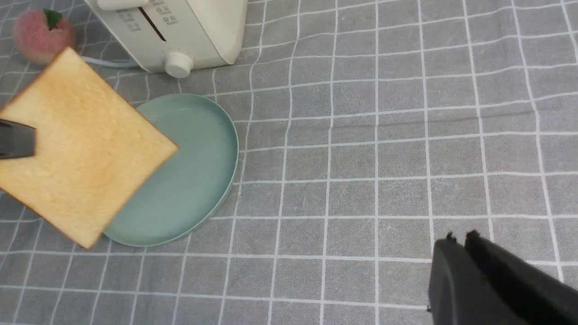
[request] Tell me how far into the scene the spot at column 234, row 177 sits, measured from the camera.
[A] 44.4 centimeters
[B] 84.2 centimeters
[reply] A
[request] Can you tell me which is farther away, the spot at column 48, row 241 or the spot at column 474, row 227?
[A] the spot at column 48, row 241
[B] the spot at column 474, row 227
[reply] A
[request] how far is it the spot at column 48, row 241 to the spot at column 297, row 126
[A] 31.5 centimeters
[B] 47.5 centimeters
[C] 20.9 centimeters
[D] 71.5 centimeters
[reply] A
